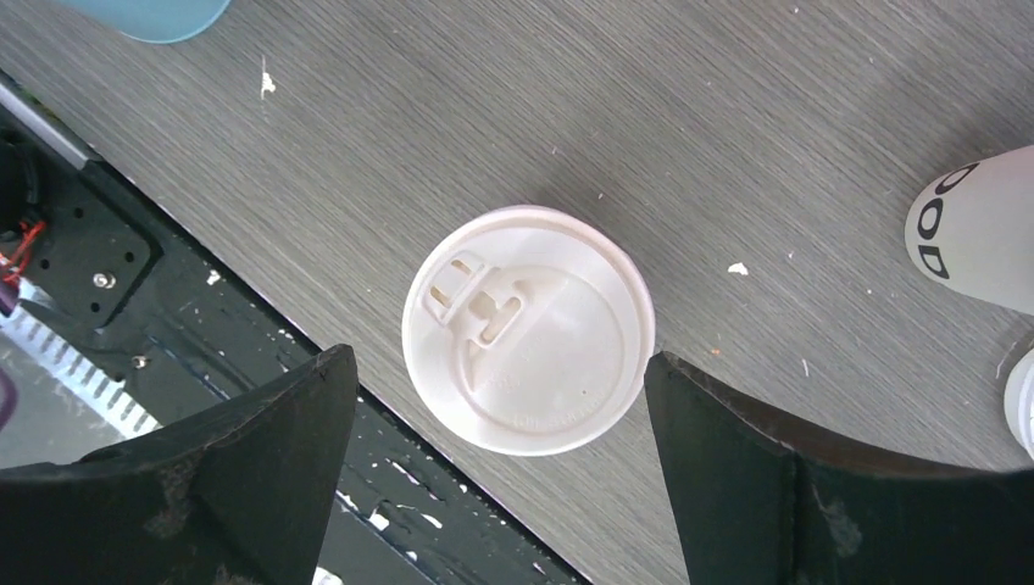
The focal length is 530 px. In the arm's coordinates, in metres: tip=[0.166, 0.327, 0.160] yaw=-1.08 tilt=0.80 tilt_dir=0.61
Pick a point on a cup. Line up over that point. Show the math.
Cup: at (529, 307)
Where the gripper would land: (512, 344)
Error right in the image ≈ 0.007 m
Error up in the image ≈ 0.012 m
Image right, in the arm's axes = (cos(yaw), sin(yaw)) = (cos(-1.08), sin(-1.08)) = (0.471, -0.882)
Image up, in the arm's axes = (-sin(yaw), cos(yaw)) = (0.882, 0.471)
Move = error right · image right + error up · image up = 0.007 · (0.471, -0.882) + 0.012 · (0.882, 0.471) = (0.014, -0.001) m
Target = tip + move = (0.166, 0.327) + (0.014, -0.001) = (0.180, 0.326) m
Length of the move = √(0.014² + (-0.001)²) = 0.014 m
Already lined up (within 0.02 m)? 0.014 < 0.02, so yes
